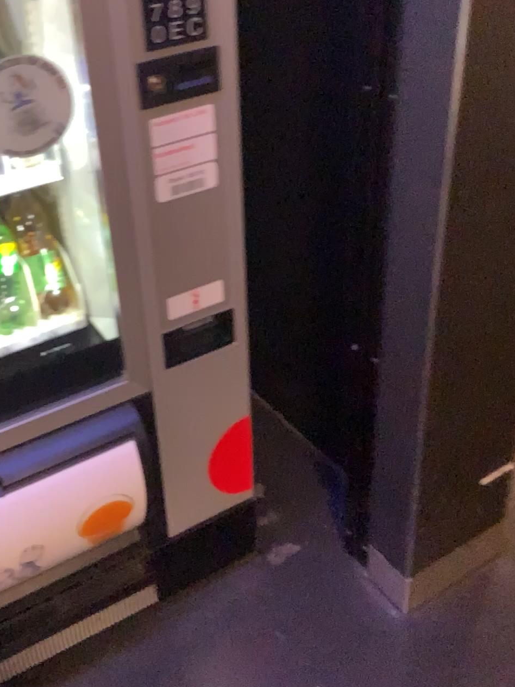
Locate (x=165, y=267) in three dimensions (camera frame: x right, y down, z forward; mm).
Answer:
(-135, -111, 1274)

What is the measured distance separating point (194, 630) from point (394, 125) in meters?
0.97

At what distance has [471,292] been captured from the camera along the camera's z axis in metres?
1.27

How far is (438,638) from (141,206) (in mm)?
942

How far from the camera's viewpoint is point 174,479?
4.88ft

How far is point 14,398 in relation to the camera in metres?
1.25

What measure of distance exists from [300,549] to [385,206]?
31.2 inches

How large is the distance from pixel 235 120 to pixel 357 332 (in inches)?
23.1

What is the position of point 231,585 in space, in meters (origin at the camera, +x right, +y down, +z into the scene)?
(-0.05, 0.46, 1.68)

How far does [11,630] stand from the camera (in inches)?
58.1

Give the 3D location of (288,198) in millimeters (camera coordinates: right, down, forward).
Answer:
(62, -292, 1743)

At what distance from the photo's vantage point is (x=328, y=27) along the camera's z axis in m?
1.42

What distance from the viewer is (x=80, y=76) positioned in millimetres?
1091

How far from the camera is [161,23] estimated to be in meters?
1.09

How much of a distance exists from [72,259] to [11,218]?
14 cm

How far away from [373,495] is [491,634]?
12.2 inches

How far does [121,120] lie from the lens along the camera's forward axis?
111 centimetres

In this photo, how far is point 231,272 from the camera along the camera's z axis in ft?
4.42
